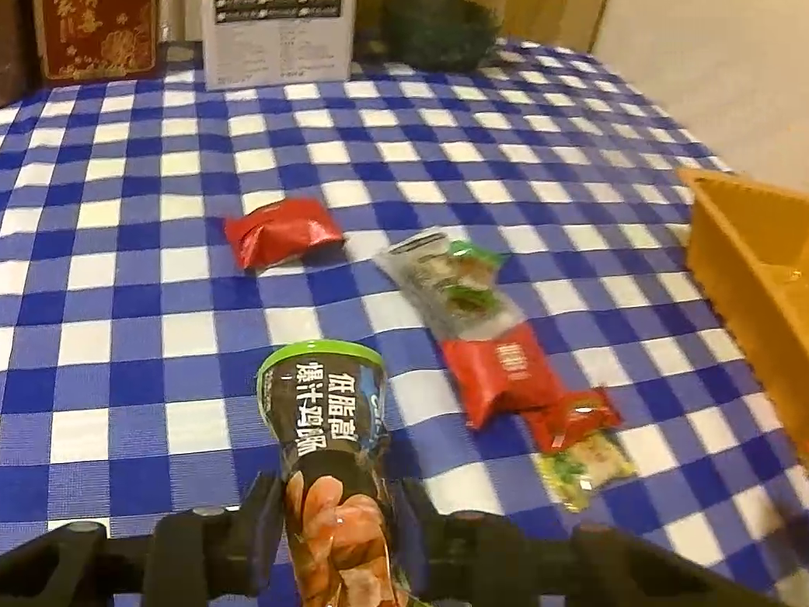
Taking the top-left corner as the origin, which would have the minimum y pixel coordinate, the small red candy at [574, 417] or the red foil packet at [282, 231]? Answer: The red foil packet.
To drag the small red candy at [574, 417] toward the centre of the photo, which way should it be pulled, right or left? Answer: Left.
To shrink the gap between the red foil packet at [282, 231] and the red square packet at [500, 373], which way in the picture should the red foil packet at [282, 231] be slid, right or left? Answer: Right.
Sweeping a vertical line from the image's left edge toward its right, would it reach the small red candy at [574, 417] before the red foil packet at [282, 231]? Answer: No.
